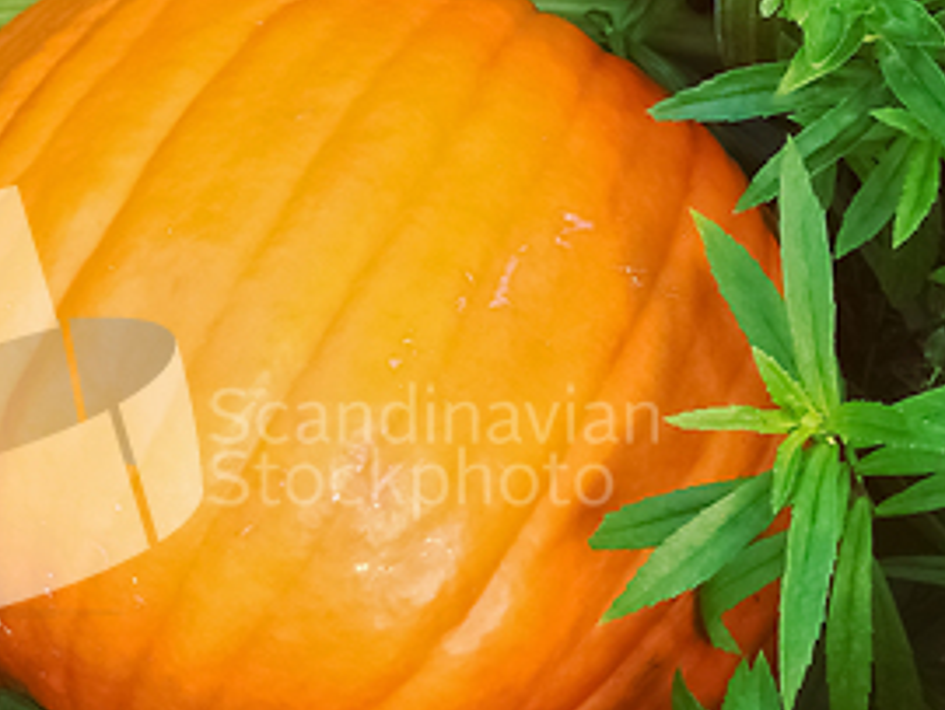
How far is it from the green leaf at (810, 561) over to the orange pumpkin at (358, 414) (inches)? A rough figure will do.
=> 3
